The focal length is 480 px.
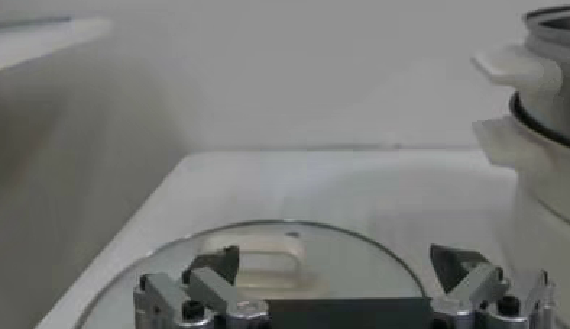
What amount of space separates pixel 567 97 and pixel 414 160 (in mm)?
360

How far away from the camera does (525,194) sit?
1.200 ft

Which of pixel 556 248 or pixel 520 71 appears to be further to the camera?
pixel 556 248

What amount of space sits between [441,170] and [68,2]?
56.6 cm

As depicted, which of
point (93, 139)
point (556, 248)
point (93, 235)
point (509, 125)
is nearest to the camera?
point (556, 248)

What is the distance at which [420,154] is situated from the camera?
0.67 meters

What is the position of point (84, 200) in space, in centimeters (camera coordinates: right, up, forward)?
(-32.5, -5.8, 79.4)

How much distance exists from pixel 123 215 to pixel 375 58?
47.5 cm

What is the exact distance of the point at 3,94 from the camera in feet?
2.42

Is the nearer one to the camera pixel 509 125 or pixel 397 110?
pixel 509 125

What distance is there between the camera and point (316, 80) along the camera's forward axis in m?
0.67

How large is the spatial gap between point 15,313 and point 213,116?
55.0 cm

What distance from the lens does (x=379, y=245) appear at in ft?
1.51

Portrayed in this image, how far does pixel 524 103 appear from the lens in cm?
35.1

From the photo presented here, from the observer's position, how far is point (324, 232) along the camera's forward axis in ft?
1.61

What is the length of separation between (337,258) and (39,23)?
429mm

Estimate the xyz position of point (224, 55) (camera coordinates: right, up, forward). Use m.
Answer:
(-0.085, 0.154, 0.675)

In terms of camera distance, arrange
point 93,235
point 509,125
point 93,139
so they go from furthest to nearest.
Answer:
point 93,235 → point 93,139 → point 509,125

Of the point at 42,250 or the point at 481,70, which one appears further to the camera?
the point at 42,250

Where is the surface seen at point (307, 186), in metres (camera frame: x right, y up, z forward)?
(0.029, -0.027, 0.606)

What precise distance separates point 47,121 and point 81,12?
0.18 meters

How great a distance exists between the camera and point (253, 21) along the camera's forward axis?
652 mm

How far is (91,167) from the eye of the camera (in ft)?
2.52
